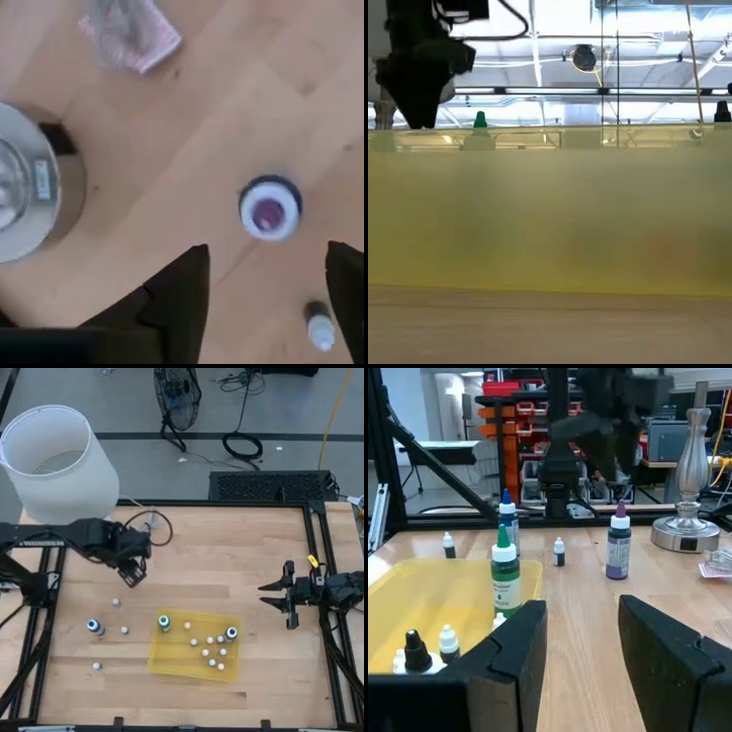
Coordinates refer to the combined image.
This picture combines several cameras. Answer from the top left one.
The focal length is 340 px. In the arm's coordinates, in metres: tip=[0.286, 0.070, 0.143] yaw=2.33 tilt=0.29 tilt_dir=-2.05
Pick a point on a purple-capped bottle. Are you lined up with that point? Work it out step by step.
Purple-capped bottle: pixel (270, 208)
Going straight down, the gripper lands at: (267, 203)
Error right in the image ≈ 0.003 m
Error up in the image ≈ -0.003 m
Image right, in the arm's axes = (cos(yaw), sin(yaw)) = (cos(2.33), sin(2.33)) = (-0.688, 0.725)
Image up, in the arm's axes = (-sin(yaw), cos(yaw)) = (-0.725, -0.688)
Move = error right * image right + error up * image up = 0.003 * (-0.688, 0.725) + (-0.003) * (-0.725, -0.688) = (0.000, 0.004) m
Target = tip + move = (0.286, 0.070) + (0.000, 0.004) = (0.286, 0.074) m
Distance to move = sqrt(0.000^2 + 0.004^2) = 0.004 m
Lined up (within 0.02 m)? 0.004 < 0.02, so yes
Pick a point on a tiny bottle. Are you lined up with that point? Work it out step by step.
Tiny bottle: pixel (319, 327)
Going straight down, the gripper lands at: (267, 203)
Error right in the image ≈ 0.038 m
Error up in the image ≈ -0.087 m
Image right, in the arm's axes = (cos(yaw), sin(yaw)) = (cos(2.33), sin(2.33)) = (-0.688, 0.725)
Image up, in the arm's axes = (-sin(yaw), cos(yaw)) = (-0.725, -0.688)
Move = error right * image right + error up * image up = 0.038 * (-0.688, 0.725) + (-0.087) * (-0.725, -0.688) = (0.037, 0.087) m
Target = tip + move = (0.286, 0.070) + (0.037, 0.087) = (0.323, 0.157) m
Distance to move = sqrt(0.037^2 + 0.087^2) = 0.095 m
Lined up (within 0.02 m)? 0.095 >= 0.02, so no
